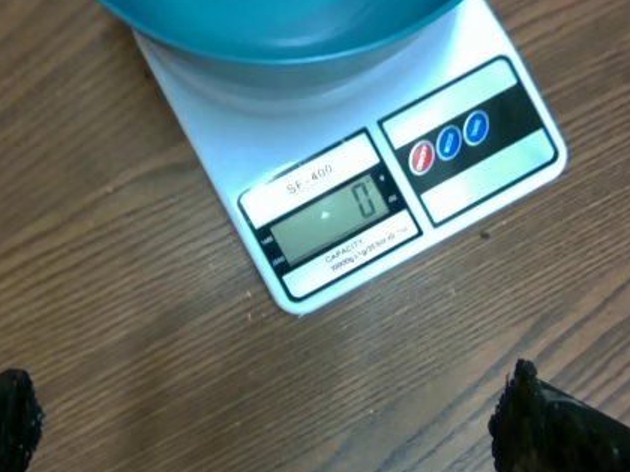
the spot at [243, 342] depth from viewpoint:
23.7 cm
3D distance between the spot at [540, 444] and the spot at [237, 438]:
17.4 cm
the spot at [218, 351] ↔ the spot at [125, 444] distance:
6.4 cm
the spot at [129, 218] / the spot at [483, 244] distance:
17.6 cm
